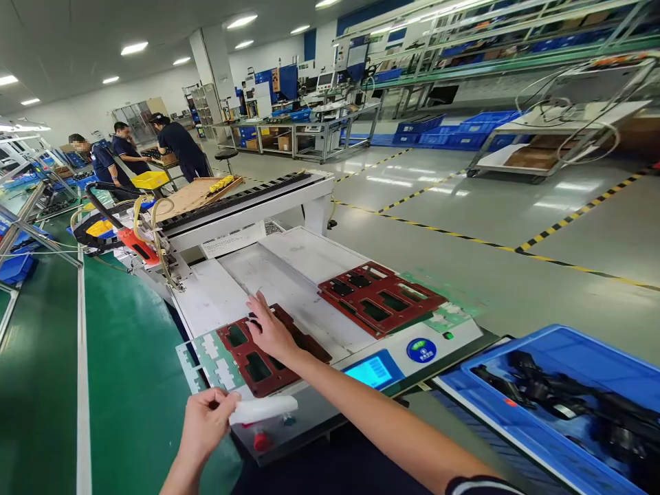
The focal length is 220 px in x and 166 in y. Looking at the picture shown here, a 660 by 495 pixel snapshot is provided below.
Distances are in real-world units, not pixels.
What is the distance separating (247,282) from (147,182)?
258.9 centimetres

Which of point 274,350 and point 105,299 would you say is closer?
point 274,350

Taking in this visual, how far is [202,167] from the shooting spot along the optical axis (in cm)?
240.7

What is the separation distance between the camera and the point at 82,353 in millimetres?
561

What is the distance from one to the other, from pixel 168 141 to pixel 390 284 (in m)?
2.967

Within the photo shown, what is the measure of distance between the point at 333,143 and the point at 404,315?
165.09 inches

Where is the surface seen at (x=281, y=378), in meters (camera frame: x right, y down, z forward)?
(-0.093, 0.381, 0.492)

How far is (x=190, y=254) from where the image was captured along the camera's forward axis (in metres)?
1.017

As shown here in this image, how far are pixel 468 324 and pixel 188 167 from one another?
9.914ft

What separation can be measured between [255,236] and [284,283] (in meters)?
0.302

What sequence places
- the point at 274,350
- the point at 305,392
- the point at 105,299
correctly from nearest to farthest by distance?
1. the point at 274,350
2. the point at 305,392
3. the point at 105,299

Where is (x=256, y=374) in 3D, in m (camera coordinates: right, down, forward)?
(-0.156, 0.410, 0.516)

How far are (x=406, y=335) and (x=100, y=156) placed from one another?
11.528ft

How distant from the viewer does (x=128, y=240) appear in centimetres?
32.0

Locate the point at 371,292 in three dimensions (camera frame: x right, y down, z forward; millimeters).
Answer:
(99, 163, 734)

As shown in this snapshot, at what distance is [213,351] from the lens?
58.8 centimetres

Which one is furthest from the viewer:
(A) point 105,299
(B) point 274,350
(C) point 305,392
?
(A) point 105,299

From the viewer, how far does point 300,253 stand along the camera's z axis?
0.929 metres

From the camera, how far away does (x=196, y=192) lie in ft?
6.382

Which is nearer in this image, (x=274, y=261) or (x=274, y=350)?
(x=274, y=350)

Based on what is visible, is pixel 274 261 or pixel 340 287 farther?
pixel 274 261

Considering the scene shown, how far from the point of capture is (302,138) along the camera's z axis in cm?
423.0

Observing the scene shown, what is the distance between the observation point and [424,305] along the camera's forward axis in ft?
2.406
